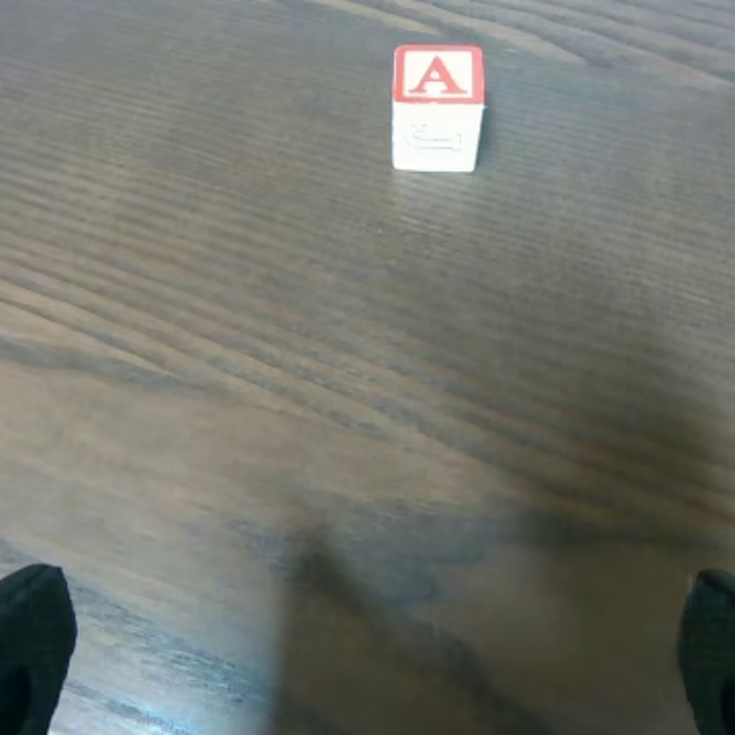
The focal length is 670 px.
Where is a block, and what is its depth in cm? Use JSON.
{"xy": [435, 70], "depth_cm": 22.2}
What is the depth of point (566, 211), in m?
0.231
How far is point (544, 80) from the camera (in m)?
0.262
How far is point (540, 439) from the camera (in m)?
0.193
